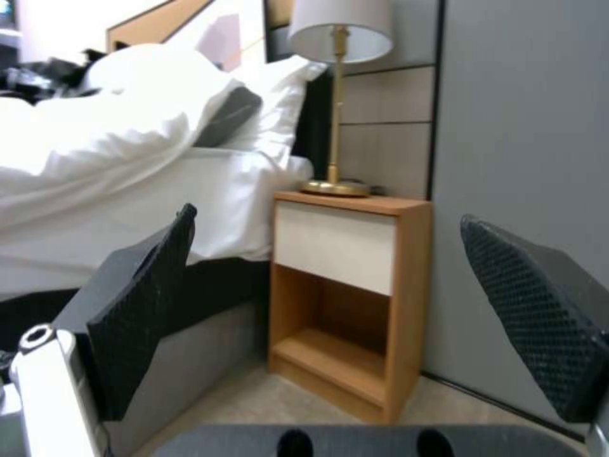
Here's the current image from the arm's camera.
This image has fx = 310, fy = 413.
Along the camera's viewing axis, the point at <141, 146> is 0.561 meters out.
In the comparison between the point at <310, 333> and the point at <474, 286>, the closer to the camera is the point at <474, 286>.
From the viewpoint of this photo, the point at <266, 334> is 1.014 meters away.
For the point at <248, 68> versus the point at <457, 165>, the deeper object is the point at <248, 68>.
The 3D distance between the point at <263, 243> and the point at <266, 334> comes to 0.285 meters.
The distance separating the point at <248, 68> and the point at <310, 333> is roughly 0.711 meters.
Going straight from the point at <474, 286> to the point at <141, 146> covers 0.859 meters.
